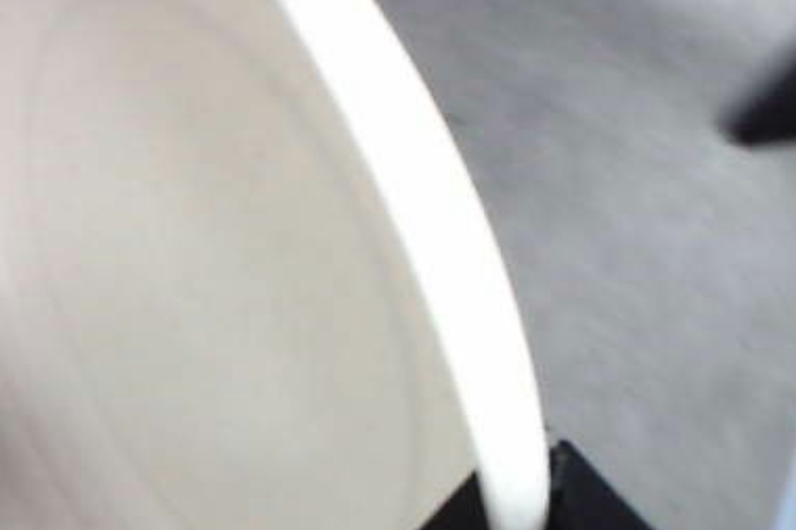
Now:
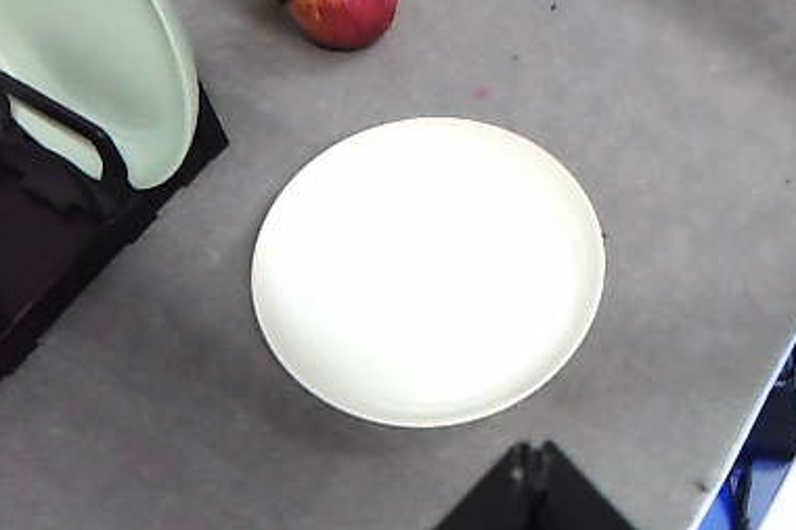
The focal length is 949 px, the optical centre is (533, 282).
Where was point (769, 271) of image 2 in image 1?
[748, 459]
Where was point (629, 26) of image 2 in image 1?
[554, 147]
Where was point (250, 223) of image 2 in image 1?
hidden
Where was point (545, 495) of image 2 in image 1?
on the gripper
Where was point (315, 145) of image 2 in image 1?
hidden
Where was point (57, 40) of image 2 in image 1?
out of view
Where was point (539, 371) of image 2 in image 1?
out of view
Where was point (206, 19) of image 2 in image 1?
out of view
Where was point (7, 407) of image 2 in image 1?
out of view
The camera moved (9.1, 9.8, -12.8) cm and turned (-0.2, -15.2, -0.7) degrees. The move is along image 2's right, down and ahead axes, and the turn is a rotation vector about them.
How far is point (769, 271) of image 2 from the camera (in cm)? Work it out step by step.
Match in image 1: (748, 459)
Lens distortion: small
With the camera's turn undone = (748, 459) rotated by (0.2, 15.2, 0.7) degrees = (1034, 478)
Disparity in x = 1034 − 769 = 265 px
Pixels from centre = 1034 − 533 = 501 px
Depth = (focal length × move right − pixels from centre × move ahead) ÷ disparity = (949 × 9.1 − 501 × (-12.8)) ÷ 265 = (8635.9 − (-6412.8)) ÷ 265 = 15048.7 ÷ 265 = 56.8 cm
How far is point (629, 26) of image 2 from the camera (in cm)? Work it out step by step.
Match in image 1: (554, 147)
Lens distortion: small
With the camera's turn undone = (554, 147) rotated by (0.2, 15.2, 0.7) degrees = (815, 140)
Disparity in x = 815 − 629 = 186 px
Pixels from centre = 815 − 533 = 282 px
Depth = (focal length × move right − pixels from centre × move ahead) ÷ disparity = (949 × 9.1 − 282 × (-12.8)) ÷ 186 = (8635.9 − (-3609.6)) ÷ 186 = 12245.5 ÷ 186 = 65.8 cm
